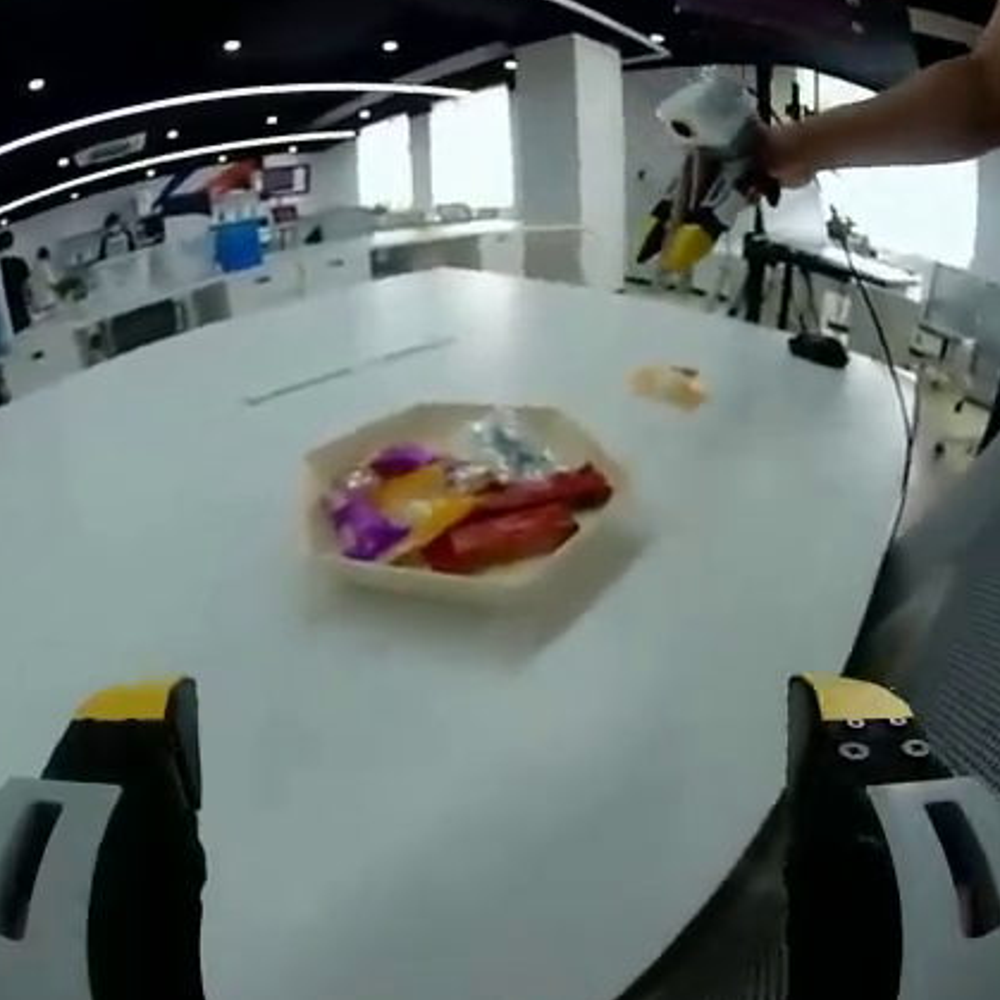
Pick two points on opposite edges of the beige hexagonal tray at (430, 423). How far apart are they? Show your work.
Real span ~ 19.9 cm
Edge pixels: (306, 503), (628, 503)
Span in the image = 628 - 306 = 322 px
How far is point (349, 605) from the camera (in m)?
0.257
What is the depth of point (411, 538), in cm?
27.6
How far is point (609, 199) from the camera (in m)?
4.135
